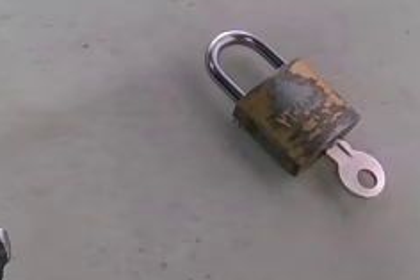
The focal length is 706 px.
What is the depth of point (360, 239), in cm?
17.5
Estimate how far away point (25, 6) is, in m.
0.193
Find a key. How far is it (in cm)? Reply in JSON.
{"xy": [353, 170], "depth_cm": 18.2}
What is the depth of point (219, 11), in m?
0.201
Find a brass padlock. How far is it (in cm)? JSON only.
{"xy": [294, 115], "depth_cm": 17.8}
